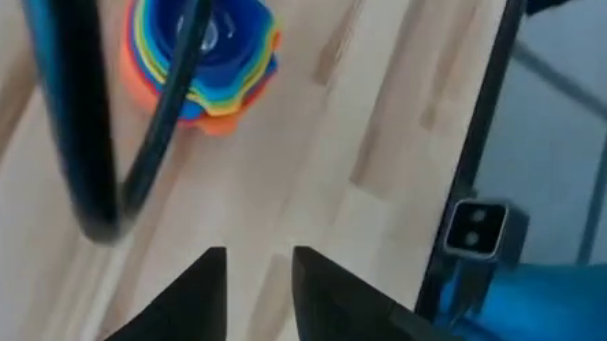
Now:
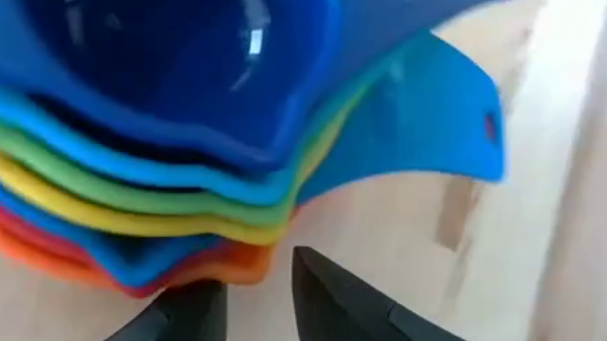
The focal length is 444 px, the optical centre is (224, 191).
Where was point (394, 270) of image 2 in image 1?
[290, 93]
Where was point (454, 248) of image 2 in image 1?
[325, 84]
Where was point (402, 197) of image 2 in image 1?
[295, 56]
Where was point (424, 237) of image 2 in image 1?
[307, 77]
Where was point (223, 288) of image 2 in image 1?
on the gripper
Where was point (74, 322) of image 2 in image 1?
[137, 108]
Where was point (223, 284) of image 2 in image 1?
on the gripper
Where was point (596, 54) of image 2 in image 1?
out of view
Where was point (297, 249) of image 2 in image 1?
on the gripper
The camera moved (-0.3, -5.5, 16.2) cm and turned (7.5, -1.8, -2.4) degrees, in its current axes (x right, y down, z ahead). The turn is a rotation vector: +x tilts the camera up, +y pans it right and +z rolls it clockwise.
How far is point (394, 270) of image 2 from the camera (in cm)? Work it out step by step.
In image 1: (290, 93)
Lens distortion: small
With the camera's turn undone = (290, 93) rotated by (-7.5, 1.8, 2.4) degrees = (306, 155)
Disparity in y = 155 − 270 = -115 px
Pixels from centre = 155 − 191 = -36 px
Depth = (focal length × move down − pixels from centre × move ahead) ÷ disparity = (444 × (-5.5) − (-36) × 16.2) ÷ (-115) = (-2442 − (-583.2)) ÷ (-115) = -1858.8 ÷ (-115) = 16.2 cm
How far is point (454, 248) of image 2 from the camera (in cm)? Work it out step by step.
In image 1: (325, 84)
Lens distortion: small
With the camera's turn undone = (325, 84) rotated by (-7.5, 1.8, 2.4) degrees = (341, 148)
Disparity in x = 341 − 454 = -113 px
Pixels from centre = 341 − 224 = 117 px
Depth = (focal length × move right − pixels from centre × move ahead) ÷ disparity = (444 × (-0.3) − 117 × 16.2) ÷ (-113) = (-133.2 − 1895.4) ÷ (-113) = -2028.6 ÷ (-113) = 18.0 cm
